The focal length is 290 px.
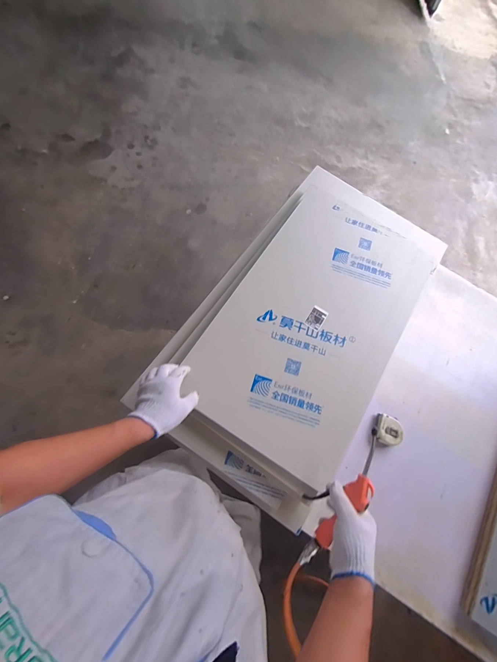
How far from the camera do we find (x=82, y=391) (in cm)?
138.6

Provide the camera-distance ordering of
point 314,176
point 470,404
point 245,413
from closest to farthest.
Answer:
point 245,413, point 470,404, point 314,176

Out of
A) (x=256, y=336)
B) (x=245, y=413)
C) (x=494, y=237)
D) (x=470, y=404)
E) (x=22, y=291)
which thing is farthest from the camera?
(x=494, y=237)

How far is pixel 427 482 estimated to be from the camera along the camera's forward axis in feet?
2.25

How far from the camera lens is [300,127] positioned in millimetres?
2050

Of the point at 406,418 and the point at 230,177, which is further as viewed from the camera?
the point at 230,177

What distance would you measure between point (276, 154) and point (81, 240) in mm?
1351

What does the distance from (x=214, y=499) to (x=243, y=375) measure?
0.814ft

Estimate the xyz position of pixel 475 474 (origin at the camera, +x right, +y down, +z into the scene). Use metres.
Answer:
(0.543, 0.344, 0.696)

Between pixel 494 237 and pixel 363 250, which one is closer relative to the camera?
pixel 363 250

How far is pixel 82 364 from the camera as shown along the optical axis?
1438 mm

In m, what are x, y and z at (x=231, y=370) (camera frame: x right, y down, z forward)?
(-0.038, 0.087, 0.649)

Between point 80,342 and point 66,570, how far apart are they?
1.45m

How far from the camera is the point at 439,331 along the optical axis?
0.83m

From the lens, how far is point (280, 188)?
1815 mm

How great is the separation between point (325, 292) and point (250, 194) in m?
1.34

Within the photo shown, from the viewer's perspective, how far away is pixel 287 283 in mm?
729

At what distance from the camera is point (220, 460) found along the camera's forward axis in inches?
24.81

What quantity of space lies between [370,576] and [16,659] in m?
0.44

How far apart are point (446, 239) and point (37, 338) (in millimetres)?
2392

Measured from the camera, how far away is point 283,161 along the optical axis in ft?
6.28

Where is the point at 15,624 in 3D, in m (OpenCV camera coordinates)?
(-0.141, 0.178, 0.177)
